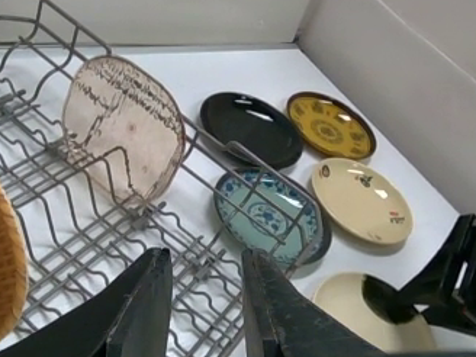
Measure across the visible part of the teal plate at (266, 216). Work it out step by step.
Actual span ~ 14.7 cm
Edges: (217, 187), (329, 245)
Span in pixels = sqrt((329 - 217)**2 + (245 - 187)**2) = 126 px
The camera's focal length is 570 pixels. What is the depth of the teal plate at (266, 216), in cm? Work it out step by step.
Distance = focal length * actual span / span in pixels = 570 * 14.7 / 126 = 66.5 cm
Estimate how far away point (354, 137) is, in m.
0.86
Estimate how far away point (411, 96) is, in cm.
91.5
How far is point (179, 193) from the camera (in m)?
0.64
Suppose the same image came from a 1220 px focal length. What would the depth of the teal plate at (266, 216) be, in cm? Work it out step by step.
Distance = focal length * actual span / span in pixels = 1220 * 14.7 / 126 = 142.3 cm
